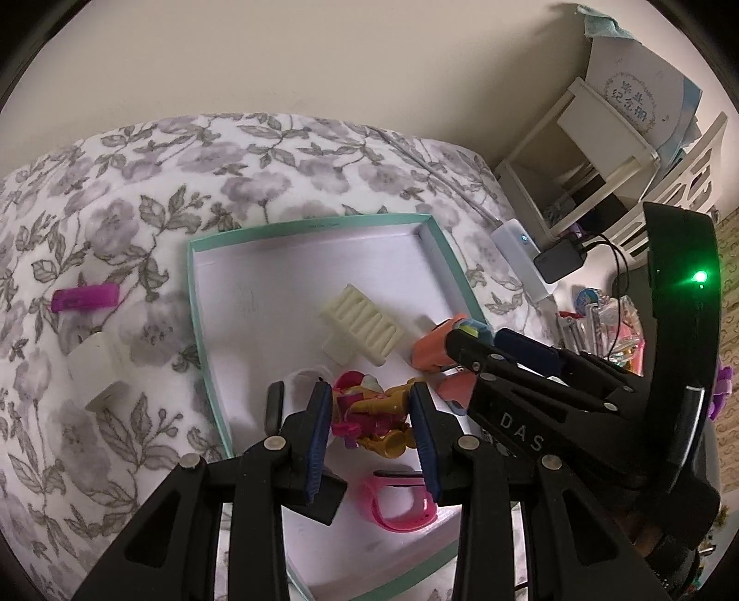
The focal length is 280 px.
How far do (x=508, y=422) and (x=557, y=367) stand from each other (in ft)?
0.293

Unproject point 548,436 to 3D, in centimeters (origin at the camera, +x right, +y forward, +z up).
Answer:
(5.7, 7.1, -3.7)

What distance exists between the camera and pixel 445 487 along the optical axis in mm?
64

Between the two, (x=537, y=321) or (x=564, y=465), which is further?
(x=537, y=321)

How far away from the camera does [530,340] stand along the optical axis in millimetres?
169

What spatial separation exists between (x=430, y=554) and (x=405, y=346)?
7.18 inches

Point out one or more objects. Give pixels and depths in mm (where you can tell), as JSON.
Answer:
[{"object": "bed", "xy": [139, 194], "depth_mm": 194}, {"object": "teal-rimmed box", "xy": [196, 296], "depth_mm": 174}, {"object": "white charger plug", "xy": [99, 375]}]

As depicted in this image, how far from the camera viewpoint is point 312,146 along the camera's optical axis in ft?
0.976

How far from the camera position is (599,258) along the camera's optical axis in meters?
0.496

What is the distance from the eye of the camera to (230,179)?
237 millimetres

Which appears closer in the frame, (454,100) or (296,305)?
(296,305)

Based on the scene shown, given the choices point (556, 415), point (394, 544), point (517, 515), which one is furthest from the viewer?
point (517, 515)

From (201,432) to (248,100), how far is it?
388mm

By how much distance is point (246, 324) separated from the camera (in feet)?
0.645

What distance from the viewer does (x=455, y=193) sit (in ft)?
1.181

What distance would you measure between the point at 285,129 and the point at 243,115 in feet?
0.219

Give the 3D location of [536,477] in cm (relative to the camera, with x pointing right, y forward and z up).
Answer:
(4.7, 6.0, -4.5)

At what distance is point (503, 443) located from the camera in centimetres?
8.9
